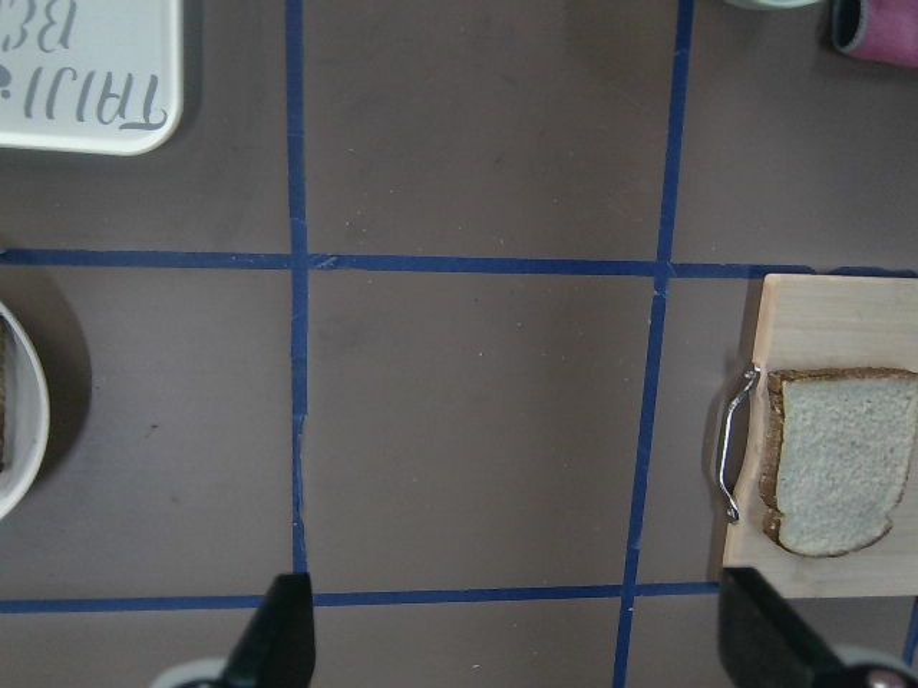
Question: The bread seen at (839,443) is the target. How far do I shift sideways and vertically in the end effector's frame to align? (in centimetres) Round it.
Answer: right 25 / down 4

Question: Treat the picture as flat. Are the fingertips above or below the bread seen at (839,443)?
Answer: Below.

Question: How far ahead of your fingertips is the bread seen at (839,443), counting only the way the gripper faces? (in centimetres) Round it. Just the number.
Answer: 29

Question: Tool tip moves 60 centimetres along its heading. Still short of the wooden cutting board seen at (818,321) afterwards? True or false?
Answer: False.

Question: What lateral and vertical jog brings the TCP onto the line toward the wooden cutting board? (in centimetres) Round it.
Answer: right 23 / up 5

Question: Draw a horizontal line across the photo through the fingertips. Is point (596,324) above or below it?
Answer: Above.

